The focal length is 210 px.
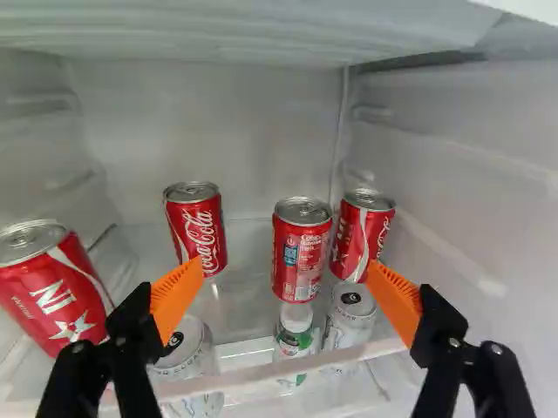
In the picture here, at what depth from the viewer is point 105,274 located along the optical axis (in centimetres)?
30.4

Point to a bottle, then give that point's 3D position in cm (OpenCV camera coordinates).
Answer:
(295, 332), at (0.9, 13.5, 24.5)

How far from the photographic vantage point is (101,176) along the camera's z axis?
0.986 ft

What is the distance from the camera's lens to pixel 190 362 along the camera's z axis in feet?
0.62

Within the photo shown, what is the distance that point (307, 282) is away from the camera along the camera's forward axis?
0.679 ft

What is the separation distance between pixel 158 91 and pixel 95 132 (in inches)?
4.11

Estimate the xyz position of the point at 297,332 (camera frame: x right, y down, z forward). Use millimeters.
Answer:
(12, 134, 245)

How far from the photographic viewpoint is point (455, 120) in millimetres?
176

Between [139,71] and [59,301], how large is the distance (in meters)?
0.28

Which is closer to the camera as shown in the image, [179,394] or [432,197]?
[179,394]

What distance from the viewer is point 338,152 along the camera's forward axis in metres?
0.37

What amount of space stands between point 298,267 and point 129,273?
1.108ft

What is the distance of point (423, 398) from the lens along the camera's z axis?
80 millimetres

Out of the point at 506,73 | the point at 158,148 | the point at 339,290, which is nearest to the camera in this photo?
the point at 506,73

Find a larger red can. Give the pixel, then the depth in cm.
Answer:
(53,287), 13.8 cm

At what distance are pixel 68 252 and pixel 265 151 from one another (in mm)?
273

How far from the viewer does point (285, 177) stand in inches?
14.81

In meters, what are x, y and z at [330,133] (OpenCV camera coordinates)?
(0.074, -0.145, 0.355)

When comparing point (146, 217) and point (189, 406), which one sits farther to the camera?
point (146, 217)
